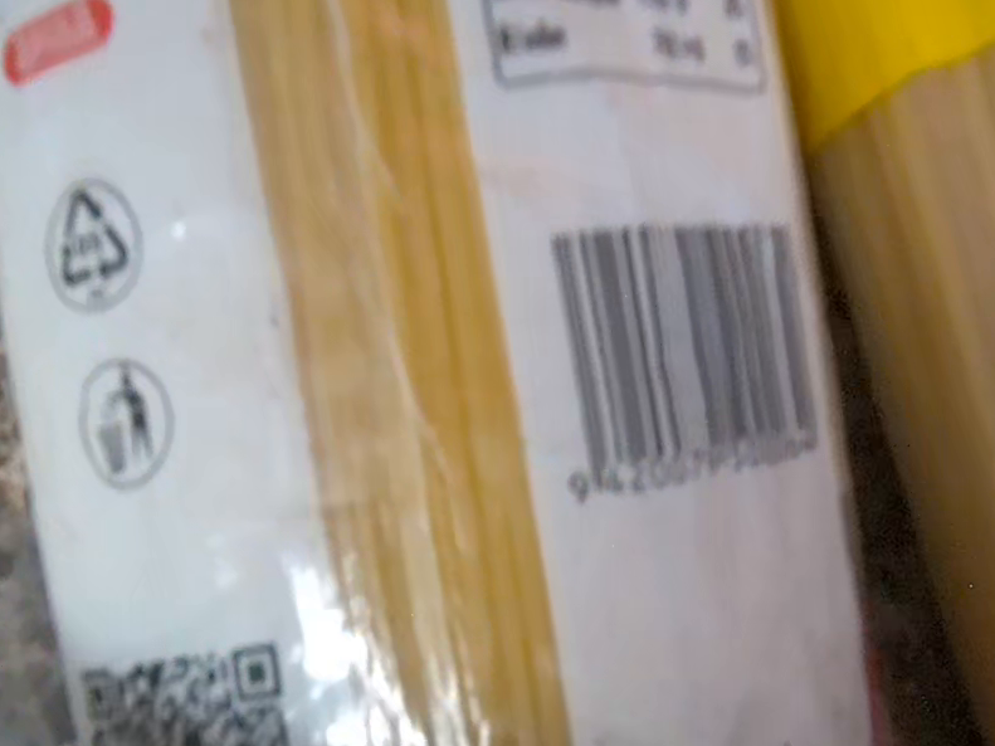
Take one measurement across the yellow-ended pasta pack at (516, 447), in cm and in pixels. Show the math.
Real span: about 7.6 cm
Edges: (36, 519), (833, 400)
Span in the image = sqrt((833 - 36)^2 + (519 - 400)^2) = 806 px
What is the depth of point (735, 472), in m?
0.07
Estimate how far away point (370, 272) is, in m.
0.07
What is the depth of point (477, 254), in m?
0.07
